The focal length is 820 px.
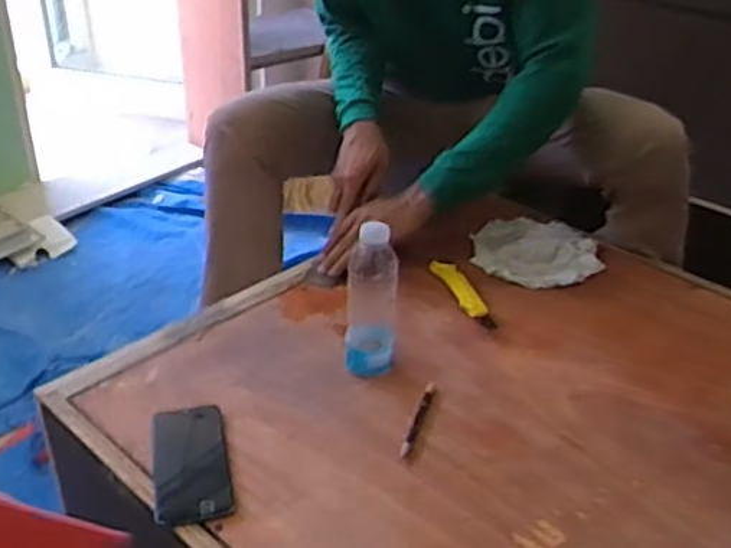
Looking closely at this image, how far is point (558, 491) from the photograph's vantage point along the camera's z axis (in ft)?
2.706

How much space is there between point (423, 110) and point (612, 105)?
320mm

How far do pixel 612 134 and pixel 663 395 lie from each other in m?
0.417

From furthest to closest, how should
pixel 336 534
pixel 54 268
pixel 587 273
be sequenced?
pixel 54 268, pixel 587 273, pixel 336 534

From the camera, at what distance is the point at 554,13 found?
1.098 metres

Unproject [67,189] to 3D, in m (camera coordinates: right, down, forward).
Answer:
(-0.732, -0.207, 2.014)

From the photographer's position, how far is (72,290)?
1685 mm

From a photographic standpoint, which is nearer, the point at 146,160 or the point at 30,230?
the point at 30,230

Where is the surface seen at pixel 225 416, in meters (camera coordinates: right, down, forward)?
(-0.151, 0.153, 0.888)

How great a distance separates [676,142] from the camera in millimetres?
1041

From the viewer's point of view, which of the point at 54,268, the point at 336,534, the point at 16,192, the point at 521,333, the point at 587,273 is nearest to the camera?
the point at 336,534

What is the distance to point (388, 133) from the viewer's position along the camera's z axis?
1.389 metres

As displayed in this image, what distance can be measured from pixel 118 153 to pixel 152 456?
146.0 cm

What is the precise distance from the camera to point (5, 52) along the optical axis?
1854 millimetres

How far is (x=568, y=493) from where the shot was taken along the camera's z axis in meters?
0.813

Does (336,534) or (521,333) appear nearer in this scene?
(336,534)

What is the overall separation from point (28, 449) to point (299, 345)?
0.556m

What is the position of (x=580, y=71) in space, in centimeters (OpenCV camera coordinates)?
(28.3, -26.7, 108.8)

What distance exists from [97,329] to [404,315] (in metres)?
0.763

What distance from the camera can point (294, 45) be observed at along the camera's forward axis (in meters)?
1.963

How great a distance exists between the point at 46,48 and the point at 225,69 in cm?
96.0

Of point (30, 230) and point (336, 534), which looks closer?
point (336, 534)

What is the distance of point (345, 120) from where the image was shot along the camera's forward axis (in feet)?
3.982
